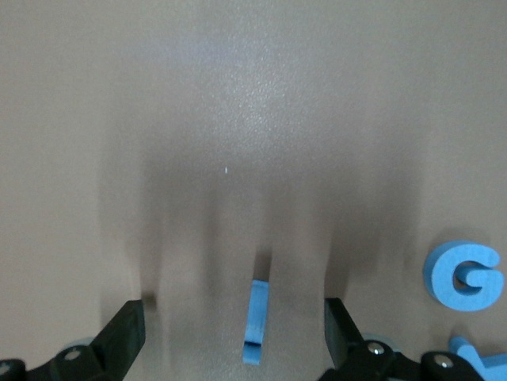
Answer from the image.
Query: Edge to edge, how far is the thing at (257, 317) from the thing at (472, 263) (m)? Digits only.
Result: 0.074
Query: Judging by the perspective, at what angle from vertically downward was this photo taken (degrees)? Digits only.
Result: 6
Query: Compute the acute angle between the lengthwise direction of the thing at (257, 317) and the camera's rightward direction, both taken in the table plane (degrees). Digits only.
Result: 83
